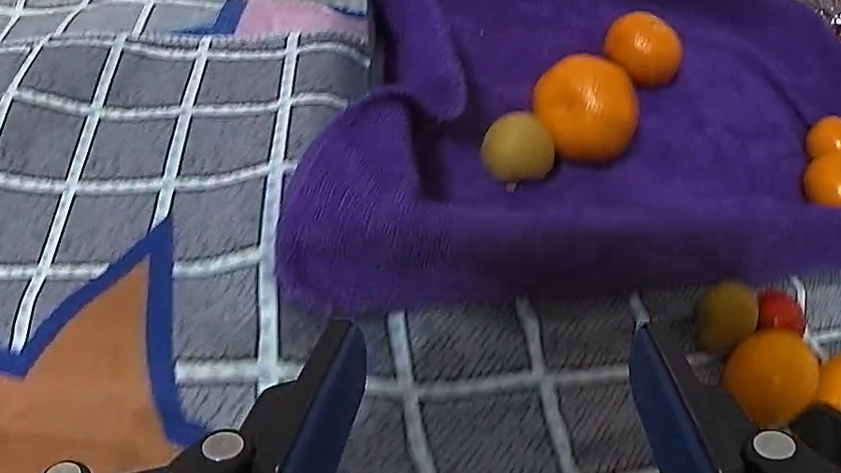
Q1. What distance is the red fruit at (x=779, y=312) from the camera at (mm)? Roughly is fine.
A1. About 194mm.

Q2. Which object has the greater depth, the yellow-green fruit at (x=514, y=147) or the purple towel?
A2. The yellow-green fruit.

Q3. From this photo, how wide is the yellow-green fruit at (x=514, y=147) (mm)? Roughly is fine.
A3. About 27mm.

